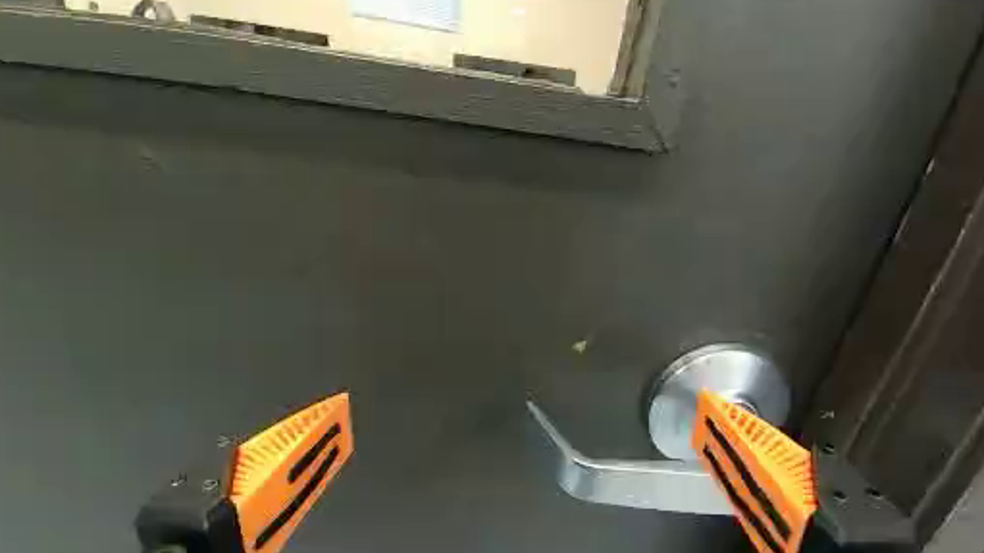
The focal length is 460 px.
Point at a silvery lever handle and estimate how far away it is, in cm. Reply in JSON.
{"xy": [732, 370], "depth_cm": 26.8}
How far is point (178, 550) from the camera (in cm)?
10.4
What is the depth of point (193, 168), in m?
0.225
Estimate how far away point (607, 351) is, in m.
0.273
